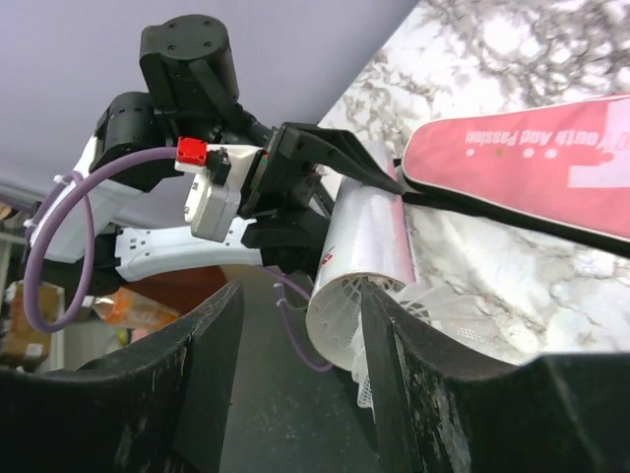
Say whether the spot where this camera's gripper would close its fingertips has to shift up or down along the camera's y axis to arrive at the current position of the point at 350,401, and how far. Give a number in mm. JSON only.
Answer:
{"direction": "down", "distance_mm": 210}

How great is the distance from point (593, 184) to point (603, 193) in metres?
0.015

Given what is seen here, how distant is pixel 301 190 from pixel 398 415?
0.981 ft

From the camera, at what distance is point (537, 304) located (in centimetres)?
42.3

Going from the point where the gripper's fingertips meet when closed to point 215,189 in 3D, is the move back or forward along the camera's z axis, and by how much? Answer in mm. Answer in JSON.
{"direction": "forward", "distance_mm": 108}

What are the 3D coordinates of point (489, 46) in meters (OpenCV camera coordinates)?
(0.249, -0.277, 0.553)

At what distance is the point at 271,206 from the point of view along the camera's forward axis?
0.354 meters

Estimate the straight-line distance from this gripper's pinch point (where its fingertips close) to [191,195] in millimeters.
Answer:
162

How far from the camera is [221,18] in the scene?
609 millimetres

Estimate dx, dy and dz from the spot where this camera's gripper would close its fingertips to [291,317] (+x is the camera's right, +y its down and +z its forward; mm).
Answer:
(-38, 116, 514)

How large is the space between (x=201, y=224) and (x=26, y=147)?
1.806 ft

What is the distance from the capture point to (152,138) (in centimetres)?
34.3

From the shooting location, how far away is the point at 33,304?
0.788 ft

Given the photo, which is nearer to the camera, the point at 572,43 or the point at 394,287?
the point at 394,287

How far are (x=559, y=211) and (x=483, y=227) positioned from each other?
0.089m

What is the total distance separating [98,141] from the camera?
36.8 centimetres

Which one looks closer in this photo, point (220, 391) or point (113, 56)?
point (220, 391)

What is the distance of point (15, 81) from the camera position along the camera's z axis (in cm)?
55.7

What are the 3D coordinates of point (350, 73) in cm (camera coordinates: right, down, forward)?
(6.6, -32.6, 76.2)

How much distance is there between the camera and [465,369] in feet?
0.216

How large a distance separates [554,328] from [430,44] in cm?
47.4

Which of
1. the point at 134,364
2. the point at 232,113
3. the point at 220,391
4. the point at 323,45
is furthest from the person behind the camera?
the point at 323,45

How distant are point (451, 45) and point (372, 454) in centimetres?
60.8

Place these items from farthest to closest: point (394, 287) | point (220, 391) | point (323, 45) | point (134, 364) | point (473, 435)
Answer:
point (323, 45), point (394, 287), point (220, 391), point (134, 364), point (473, 435)

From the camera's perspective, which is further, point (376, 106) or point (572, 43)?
point (376, 106)

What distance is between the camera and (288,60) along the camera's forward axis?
2.290 ft

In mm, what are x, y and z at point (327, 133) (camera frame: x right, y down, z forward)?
(8, -88, 324)
